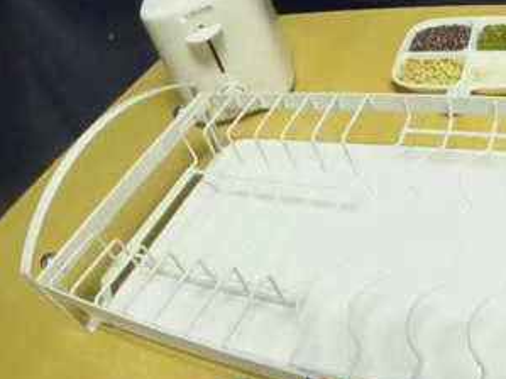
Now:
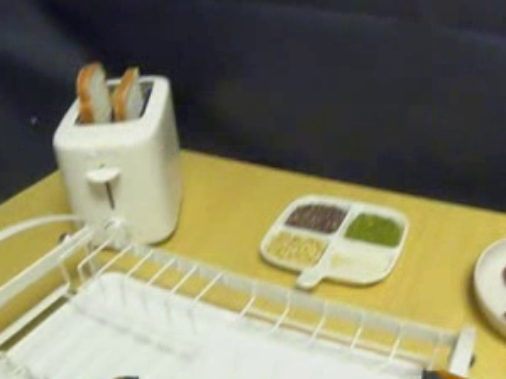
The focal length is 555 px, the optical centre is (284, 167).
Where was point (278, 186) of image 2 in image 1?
[389, 22]
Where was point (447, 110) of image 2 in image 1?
out of view
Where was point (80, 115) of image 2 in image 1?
out of view
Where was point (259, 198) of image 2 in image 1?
[374, 37]
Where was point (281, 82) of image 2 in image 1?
out of view
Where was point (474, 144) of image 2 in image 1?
out of view
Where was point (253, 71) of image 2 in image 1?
out of view
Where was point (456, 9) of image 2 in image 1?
out of view
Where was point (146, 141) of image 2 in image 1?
out of view
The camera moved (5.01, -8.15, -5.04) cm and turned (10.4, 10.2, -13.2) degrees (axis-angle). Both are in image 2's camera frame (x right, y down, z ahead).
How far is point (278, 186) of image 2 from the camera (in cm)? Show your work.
In image 1: (389, 22)
Lens distortion: too large to triangulate
Depth: about 77.3 cm
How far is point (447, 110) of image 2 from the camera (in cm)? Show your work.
In image 1: out of view, so can't triangulate
Depth: about 73.0 cm
